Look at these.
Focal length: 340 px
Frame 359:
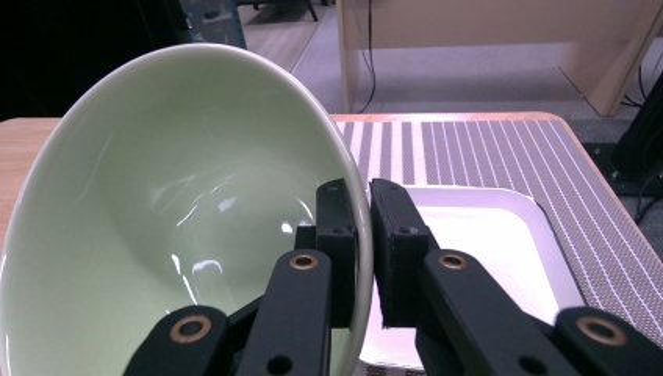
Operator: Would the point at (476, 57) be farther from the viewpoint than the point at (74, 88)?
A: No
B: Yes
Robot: B
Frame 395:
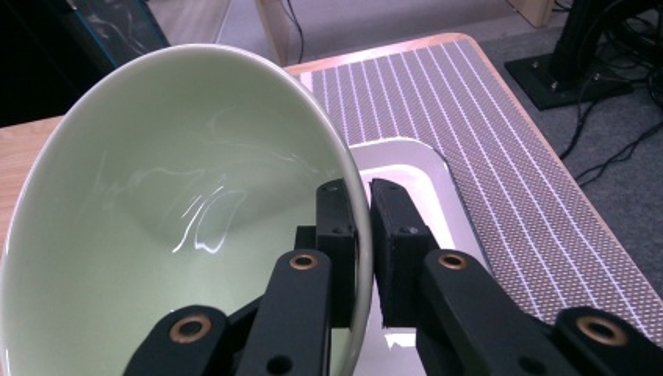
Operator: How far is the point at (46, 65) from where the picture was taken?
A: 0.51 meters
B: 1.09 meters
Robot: B
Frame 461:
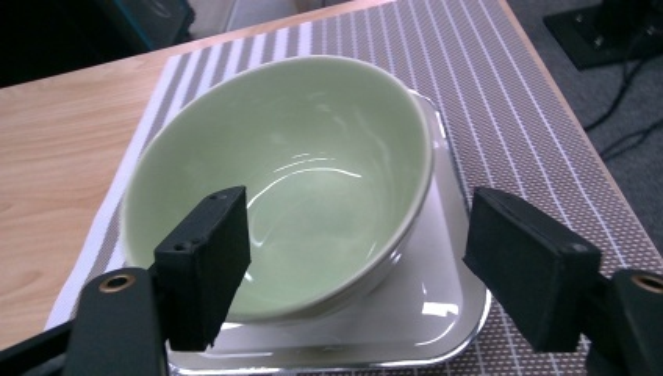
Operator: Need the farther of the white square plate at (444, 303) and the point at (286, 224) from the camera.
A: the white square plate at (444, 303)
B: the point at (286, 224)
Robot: B
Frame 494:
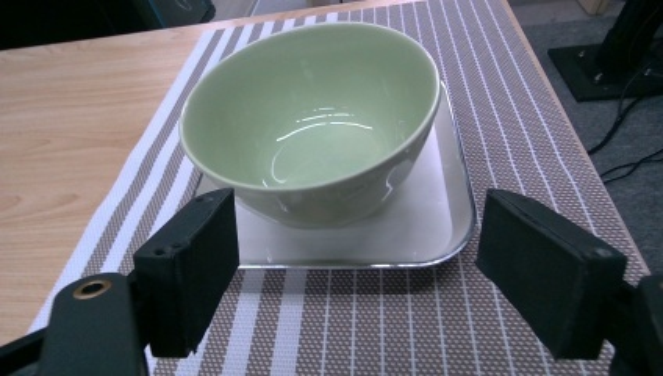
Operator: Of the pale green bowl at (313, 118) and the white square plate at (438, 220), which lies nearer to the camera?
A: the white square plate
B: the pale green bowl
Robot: A
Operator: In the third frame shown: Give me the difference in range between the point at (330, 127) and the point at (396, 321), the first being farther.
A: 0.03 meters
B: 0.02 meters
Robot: A
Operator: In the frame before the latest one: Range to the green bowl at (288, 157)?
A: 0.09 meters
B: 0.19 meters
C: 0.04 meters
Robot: B
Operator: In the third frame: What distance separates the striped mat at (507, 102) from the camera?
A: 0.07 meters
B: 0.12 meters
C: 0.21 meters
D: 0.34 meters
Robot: C
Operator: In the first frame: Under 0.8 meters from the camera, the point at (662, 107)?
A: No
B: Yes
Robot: A
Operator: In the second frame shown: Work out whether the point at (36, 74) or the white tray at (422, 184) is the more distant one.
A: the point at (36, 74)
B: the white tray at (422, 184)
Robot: A
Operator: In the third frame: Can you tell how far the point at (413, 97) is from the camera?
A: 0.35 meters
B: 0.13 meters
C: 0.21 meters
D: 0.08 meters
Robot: B
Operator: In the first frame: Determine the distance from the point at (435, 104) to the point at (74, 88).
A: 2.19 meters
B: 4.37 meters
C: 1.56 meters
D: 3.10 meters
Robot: C
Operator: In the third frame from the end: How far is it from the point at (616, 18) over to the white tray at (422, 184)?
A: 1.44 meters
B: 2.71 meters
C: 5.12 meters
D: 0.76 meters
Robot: A
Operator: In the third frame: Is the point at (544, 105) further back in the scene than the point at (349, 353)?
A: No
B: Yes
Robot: B
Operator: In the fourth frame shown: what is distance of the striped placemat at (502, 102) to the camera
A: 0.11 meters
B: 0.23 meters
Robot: B
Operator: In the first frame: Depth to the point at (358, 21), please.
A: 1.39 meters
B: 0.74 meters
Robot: A
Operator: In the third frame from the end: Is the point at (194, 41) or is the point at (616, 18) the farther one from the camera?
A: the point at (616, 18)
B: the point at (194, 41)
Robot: B
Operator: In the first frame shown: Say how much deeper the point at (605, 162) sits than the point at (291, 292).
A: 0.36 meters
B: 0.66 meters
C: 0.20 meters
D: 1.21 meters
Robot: D
